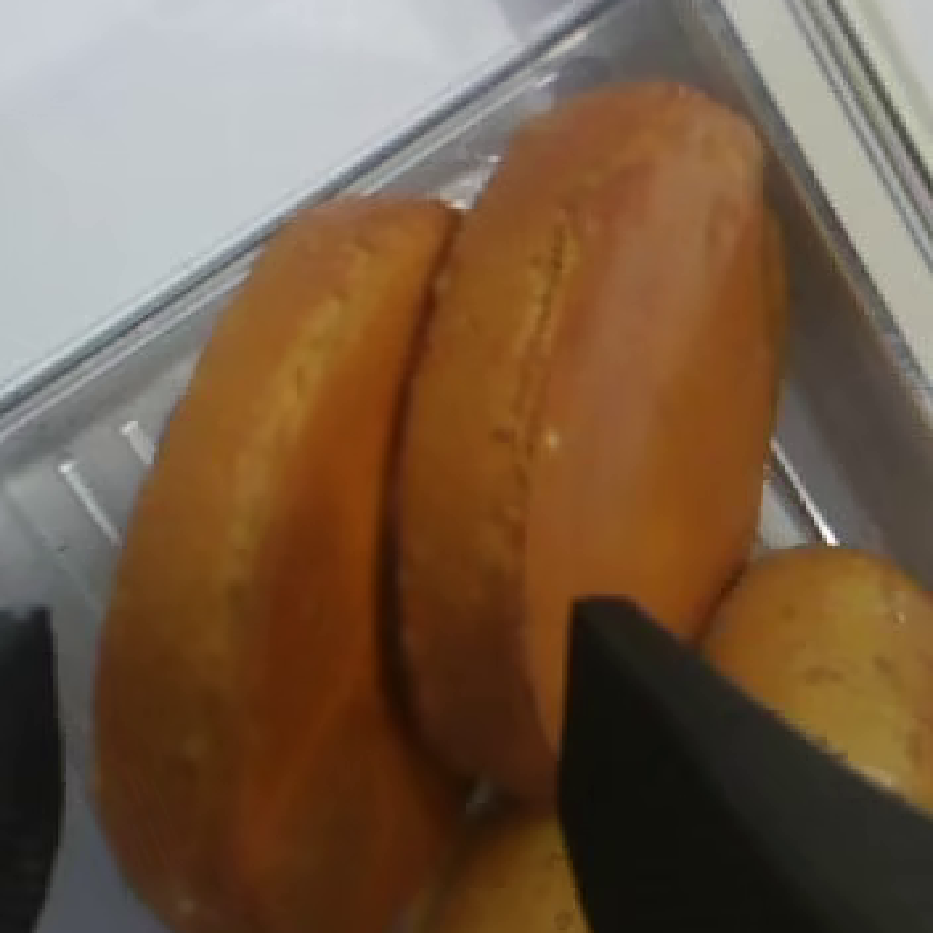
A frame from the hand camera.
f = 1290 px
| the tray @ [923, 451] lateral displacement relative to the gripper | right by 0.10 meters |
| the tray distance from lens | 0.20 meters |
